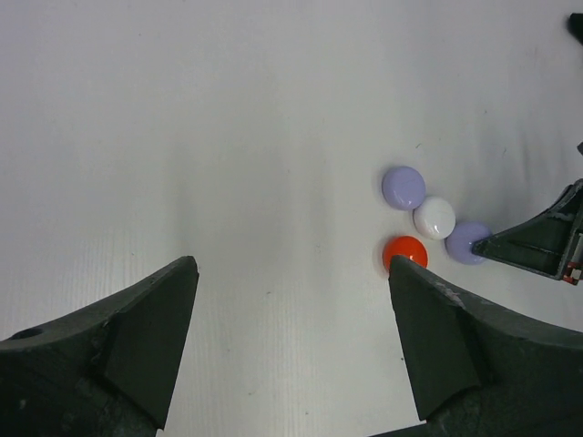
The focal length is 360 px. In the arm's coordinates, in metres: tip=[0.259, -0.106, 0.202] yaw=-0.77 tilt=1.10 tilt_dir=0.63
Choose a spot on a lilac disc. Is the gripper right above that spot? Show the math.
Lilac disc: pixel (404, 184)
Going straight down, the gripper lands at: (225, 275)
Error right in the picture ≈ 0.185 m
Error up in the picture ≈ 0.097 m
Picture right, in the arm's axes = (cos(yaw), sin(yaw)) = (cos(-0.77), sin(-0.77)) = (0.718, -0.696)
Picture up, in the arm's axes = (-sin(yaw), cos(yaw)) = (0.696, 0.718)
Move = error right × picture right + error up × picture up = 0.185 × (0.718, -0.696) + 0.097 × (0.696, 0.718) = (0.200, -0.059) m
New position = tip + move = (0.259, -0.106) + (0.200, -0.059) = (0.459, -0.165) m
Length of the move = √(0.200² + (-0.059)²) = 0.209 m
Lined up (within 0.02 m)? 0.209 ≥ 0.02, so no
